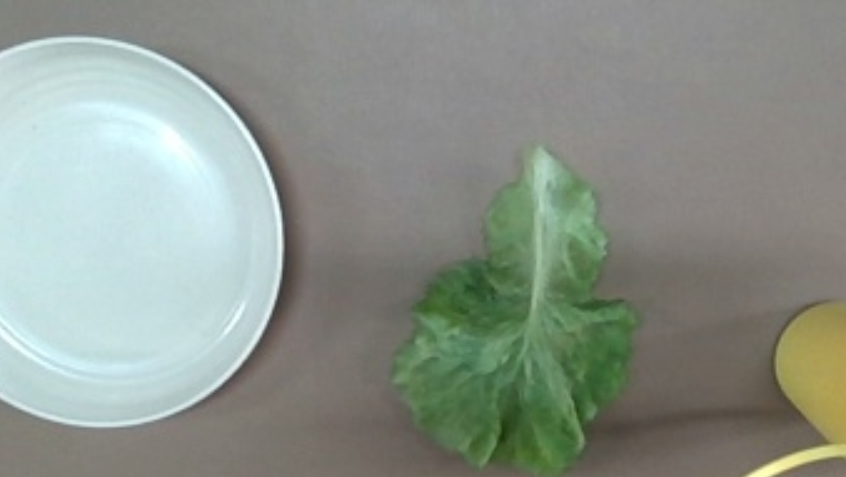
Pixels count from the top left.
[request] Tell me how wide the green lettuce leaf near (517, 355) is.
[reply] about 4.4 in
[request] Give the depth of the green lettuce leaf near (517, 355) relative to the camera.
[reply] about 19.6 in
